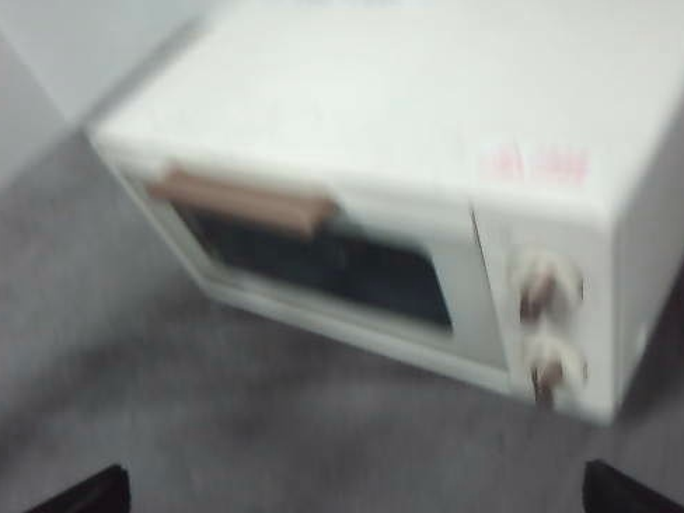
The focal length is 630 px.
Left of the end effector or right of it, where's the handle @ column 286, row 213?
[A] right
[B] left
[B]
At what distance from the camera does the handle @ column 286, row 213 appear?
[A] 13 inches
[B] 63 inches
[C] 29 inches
[A]
